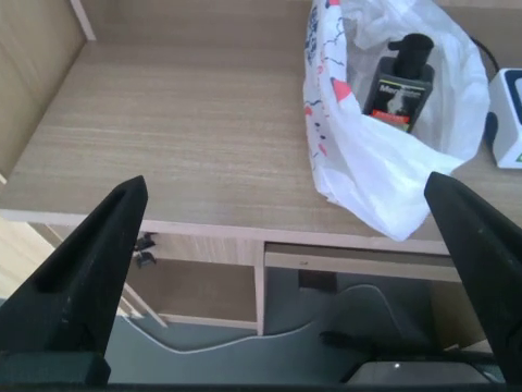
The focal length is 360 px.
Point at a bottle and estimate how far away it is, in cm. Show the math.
Pixel: (401, 82)
Opposite edges: (378, 67), (431, 89)
Span in pixels = sqrt((431 - 378)**2 + (89 - 67)**2) = 57 px
True span ~ 6.0 cm
Distance from the camera = focal length * true span / span in pixels = 360 * 6.0 / 57 = 37.9 cm
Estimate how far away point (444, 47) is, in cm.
44.2
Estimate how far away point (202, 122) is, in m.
0.479
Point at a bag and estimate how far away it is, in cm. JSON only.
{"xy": [375, 161], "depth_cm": 32.4}
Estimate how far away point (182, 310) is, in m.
0.924
